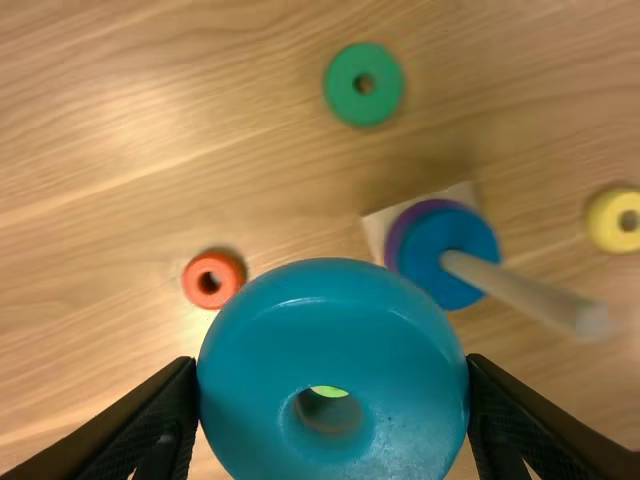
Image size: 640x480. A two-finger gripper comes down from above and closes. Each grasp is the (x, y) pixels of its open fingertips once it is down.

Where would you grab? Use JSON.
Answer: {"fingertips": [[313, 69], [407, 111]]}

